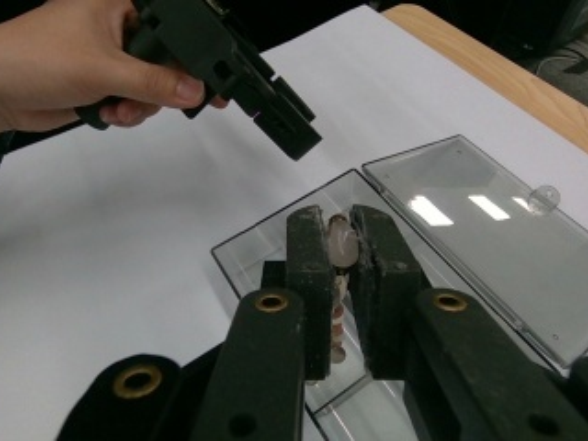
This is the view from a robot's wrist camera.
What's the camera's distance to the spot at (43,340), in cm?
29.3 cm

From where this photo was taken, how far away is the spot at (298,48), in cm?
46.6 cm

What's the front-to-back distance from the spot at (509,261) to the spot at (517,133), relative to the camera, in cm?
7.2 cm

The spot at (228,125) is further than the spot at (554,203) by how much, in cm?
9.0 cm

